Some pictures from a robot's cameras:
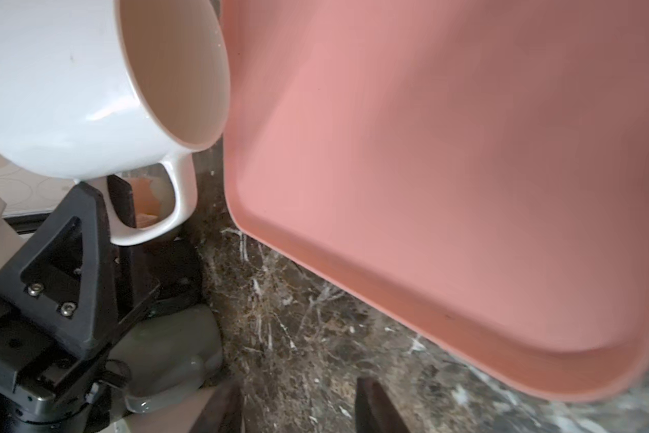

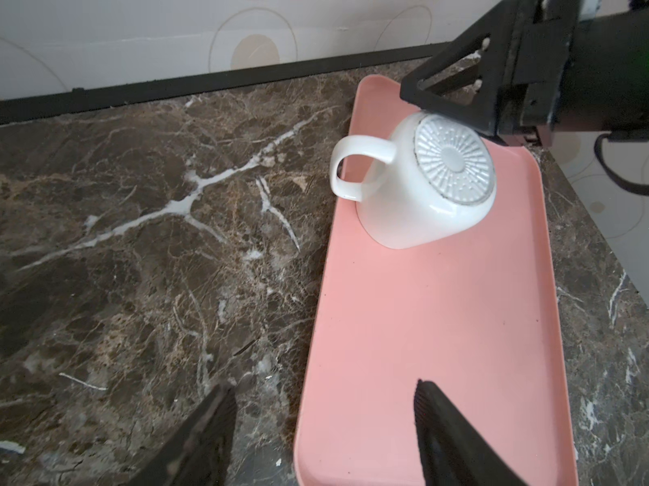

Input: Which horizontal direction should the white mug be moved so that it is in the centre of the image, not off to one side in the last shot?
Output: left
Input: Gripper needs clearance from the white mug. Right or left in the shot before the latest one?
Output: right
